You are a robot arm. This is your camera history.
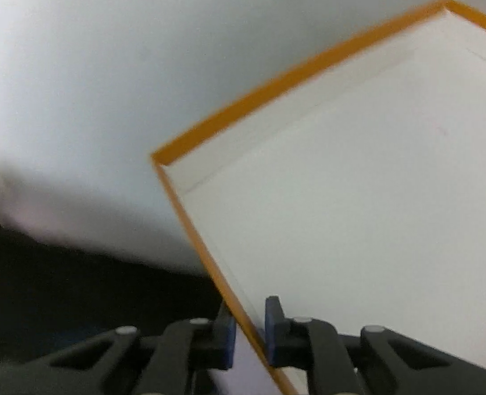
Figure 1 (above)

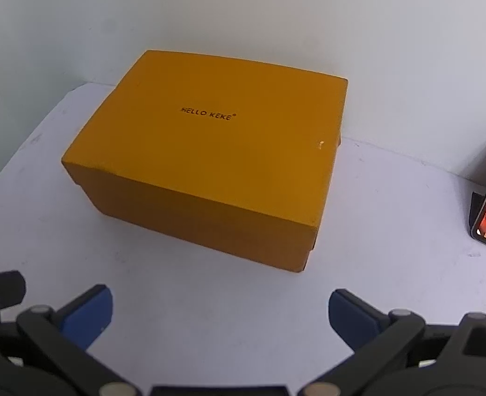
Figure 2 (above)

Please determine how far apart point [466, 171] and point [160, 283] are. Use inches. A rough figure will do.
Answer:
19 inches.
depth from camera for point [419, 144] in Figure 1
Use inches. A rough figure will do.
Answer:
8 inches.
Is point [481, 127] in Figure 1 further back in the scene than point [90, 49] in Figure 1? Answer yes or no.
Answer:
No.
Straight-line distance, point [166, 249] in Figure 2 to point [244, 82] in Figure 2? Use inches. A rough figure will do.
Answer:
9 inches.
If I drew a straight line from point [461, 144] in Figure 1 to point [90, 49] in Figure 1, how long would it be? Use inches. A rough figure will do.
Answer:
20 inches.
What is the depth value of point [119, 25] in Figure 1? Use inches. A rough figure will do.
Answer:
17 inches.
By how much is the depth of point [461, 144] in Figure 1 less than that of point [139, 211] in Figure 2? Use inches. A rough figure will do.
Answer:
9 inches.
